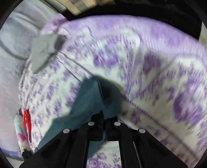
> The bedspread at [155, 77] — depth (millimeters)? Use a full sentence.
The depth of the bedspread at [155, 77] is 103 mm.
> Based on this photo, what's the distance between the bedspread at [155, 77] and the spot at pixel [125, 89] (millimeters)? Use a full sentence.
The distance separating the bedspread at [155, 77] and the spot at pixel [125, 89] is roughly 52 mm.
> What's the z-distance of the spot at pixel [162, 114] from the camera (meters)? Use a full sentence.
Measured from the camera, the spot at pixel [162, 114] is 0.084 m away.
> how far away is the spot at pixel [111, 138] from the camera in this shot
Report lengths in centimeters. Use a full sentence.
From the lens, the spot at pixel [111, 138] is about 6.8 cm away.
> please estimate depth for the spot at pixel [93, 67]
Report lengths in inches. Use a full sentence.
From the lens, the spot at pixel [93, 67] is about 6.7 in away.
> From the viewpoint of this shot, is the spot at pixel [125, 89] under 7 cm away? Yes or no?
No
